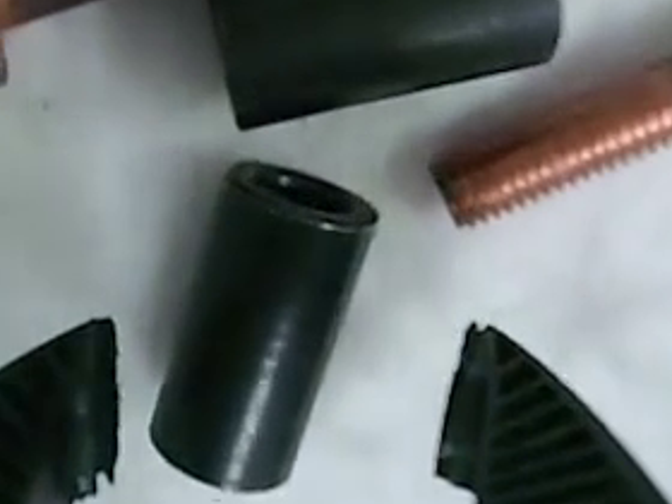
The estimated depth of the black sleeve @ x=260, y=325 from the camera is 5 inches.
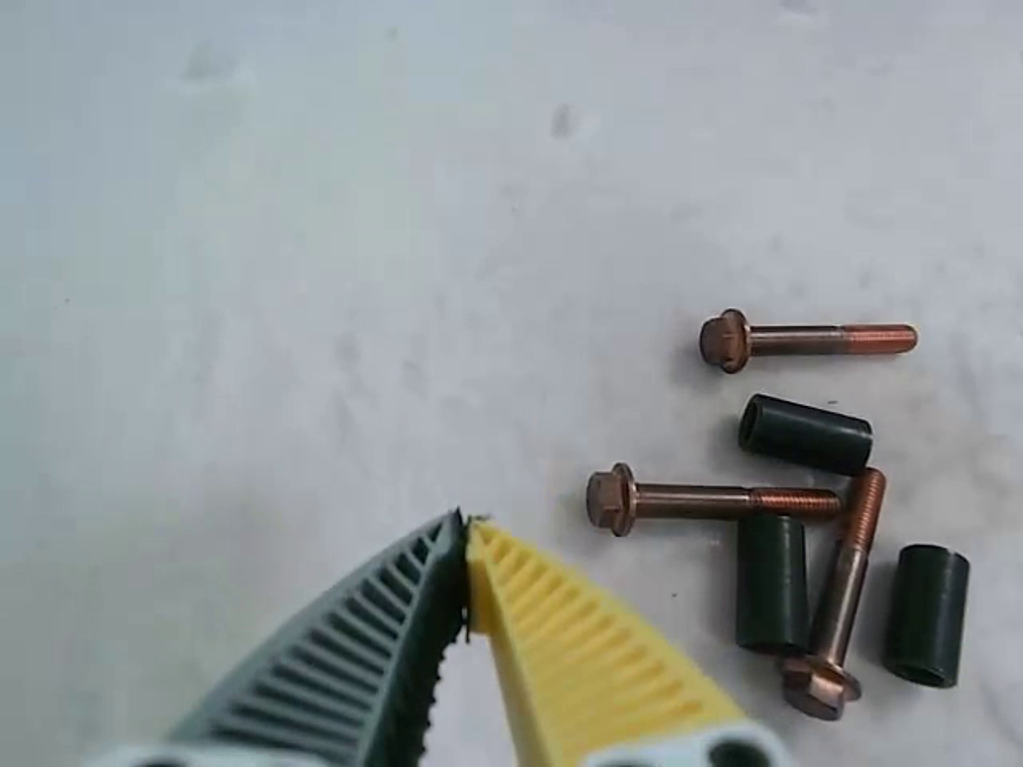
The estimated depth of the sleeve @ x=771, y=580 from the camera is 8 inches.
